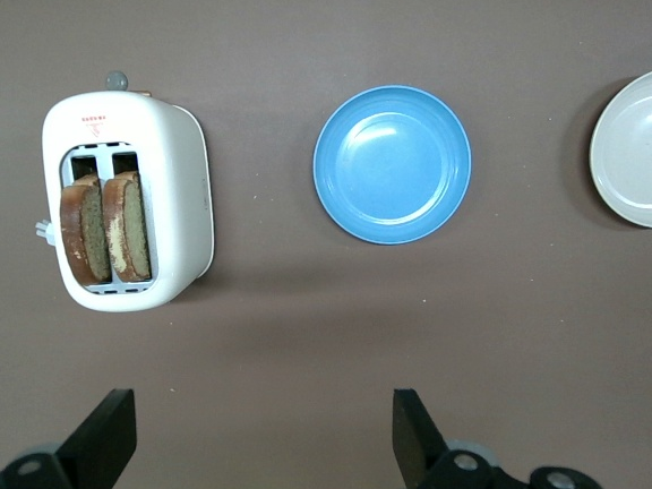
Would turning the camera left reduce the error in centring the toaster? Yes.
Does the toaster fall inside the right half of the frame? No.
